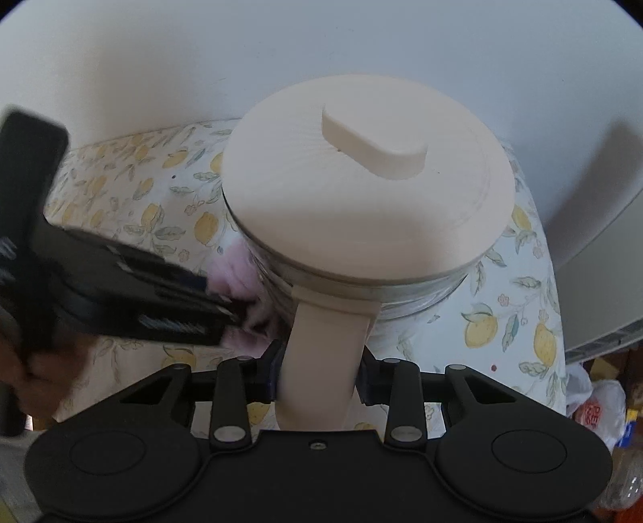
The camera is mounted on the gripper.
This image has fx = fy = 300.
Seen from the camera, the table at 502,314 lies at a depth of 11.3in.
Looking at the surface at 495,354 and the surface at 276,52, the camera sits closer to the surface at 495,354.
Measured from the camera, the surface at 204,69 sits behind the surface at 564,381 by 5.4in.
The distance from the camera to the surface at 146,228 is 14.4in.
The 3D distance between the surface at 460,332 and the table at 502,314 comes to 2.3in.
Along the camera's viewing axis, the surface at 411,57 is 12.9in out.
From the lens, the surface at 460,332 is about 11.1in away.
